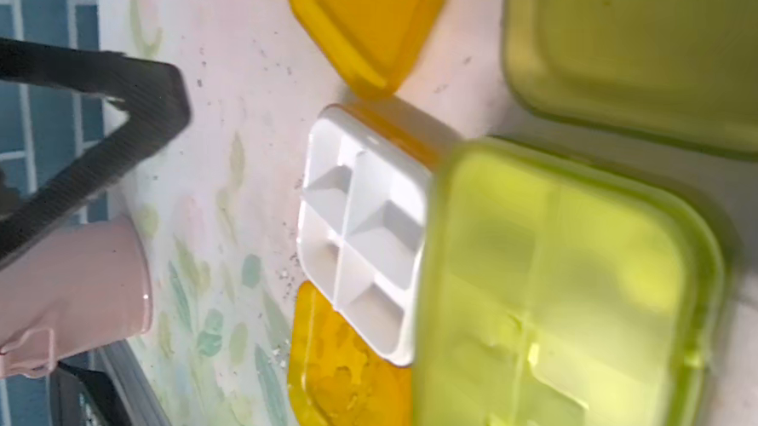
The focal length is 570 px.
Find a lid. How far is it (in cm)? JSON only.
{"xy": [571, 267], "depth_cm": 12.6}
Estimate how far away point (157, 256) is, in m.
0.418
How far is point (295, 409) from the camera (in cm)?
25.9
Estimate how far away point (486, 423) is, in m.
0.152
